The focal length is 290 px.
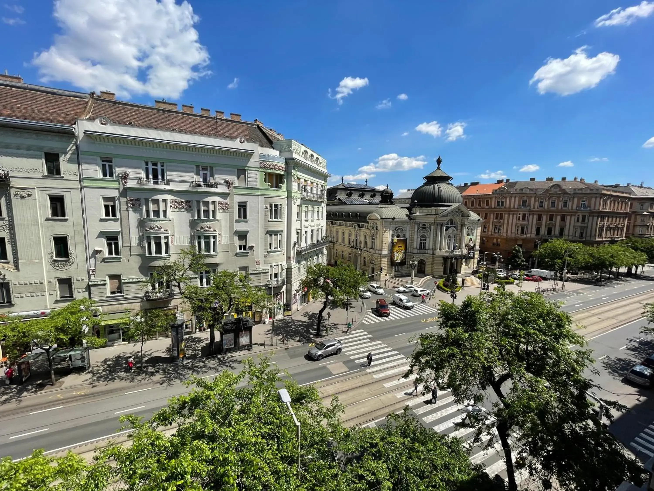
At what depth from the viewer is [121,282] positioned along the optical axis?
1077 inches

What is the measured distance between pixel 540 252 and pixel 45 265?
3189 inches

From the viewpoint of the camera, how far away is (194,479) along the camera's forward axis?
8375mm

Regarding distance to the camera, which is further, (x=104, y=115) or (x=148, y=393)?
(x=104, y=115)

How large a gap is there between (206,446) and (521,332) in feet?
41.1

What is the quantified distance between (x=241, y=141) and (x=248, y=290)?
51.4ft

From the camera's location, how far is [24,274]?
23828 millimetres

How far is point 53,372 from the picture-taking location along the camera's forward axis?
71.3 feet

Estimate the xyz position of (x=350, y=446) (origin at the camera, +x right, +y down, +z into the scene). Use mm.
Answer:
(726, 6279, 8930)

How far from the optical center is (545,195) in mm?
72188

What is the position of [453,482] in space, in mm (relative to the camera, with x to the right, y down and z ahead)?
(3890, 7299, 8797)

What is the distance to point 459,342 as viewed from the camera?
1256 cm

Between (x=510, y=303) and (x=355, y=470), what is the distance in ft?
37.6

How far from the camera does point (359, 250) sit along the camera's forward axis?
63188mm

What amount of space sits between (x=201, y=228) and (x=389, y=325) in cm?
2440

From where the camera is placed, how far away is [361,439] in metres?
9.58

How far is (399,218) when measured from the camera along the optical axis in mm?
58531

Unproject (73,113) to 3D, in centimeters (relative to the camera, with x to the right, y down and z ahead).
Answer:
(-2310, -1202, 2606)

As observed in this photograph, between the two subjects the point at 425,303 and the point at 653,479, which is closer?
the point at 653,479

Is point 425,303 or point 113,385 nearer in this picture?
point 113,385

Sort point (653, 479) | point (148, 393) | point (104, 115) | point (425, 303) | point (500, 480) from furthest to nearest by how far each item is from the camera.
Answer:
1. point (425, 303)
2. point (104, 115)
3. point (148, 393)
4. point (500, 480)
5. point (653, 479)

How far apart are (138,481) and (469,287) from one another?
5824 cm

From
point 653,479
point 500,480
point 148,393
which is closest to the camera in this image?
point 653,479
